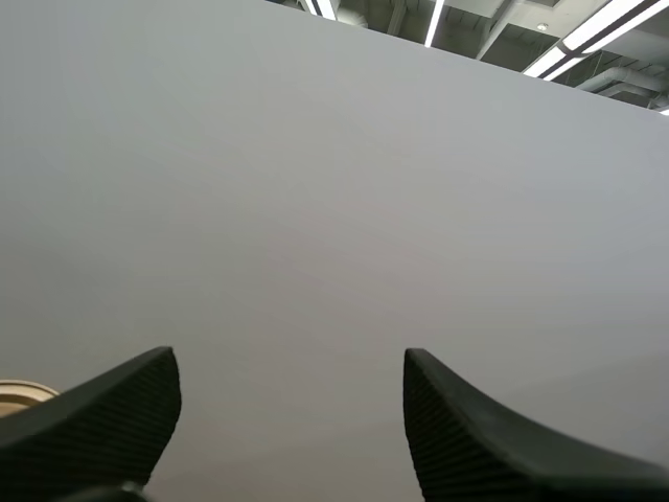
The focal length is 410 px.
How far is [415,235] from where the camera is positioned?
465 millimetres

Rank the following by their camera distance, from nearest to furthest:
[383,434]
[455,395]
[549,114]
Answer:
[455,395], [549,114], [383,434]

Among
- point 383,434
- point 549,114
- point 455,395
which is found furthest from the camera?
point 383,434

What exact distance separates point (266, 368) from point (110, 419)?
438 millimetres

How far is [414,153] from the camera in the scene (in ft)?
1.488

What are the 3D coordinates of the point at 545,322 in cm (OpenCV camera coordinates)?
(23.8, 7.7, 46.0)

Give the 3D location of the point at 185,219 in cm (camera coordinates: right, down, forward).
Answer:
(-18.5, -4.4, 49.5)

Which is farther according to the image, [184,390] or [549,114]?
[184,390]

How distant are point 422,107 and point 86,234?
1.456 feet

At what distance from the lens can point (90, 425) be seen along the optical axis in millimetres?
81

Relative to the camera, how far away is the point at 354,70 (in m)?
0.450

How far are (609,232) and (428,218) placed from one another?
198 millimetres

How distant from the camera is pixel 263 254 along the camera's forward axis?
48.9 centimetres

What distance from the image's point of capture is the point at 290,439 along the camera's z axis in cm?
52.1

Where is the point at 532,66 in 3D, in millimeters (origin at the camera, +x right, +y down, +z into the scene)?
(1341, -1297, 2755)

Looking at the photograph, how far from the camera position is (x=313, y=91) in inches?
17.99

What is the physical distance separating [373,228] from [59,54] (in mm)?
433

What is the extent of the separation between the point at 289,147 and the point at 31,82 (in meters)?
0.332

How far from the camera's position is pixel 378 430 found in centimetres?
50.3

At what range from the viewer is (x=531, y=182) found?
1.456 ft

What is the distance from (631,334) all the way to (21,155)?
76.6 centimetres

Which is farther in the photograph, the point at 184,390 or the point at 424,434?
the point at 184,390
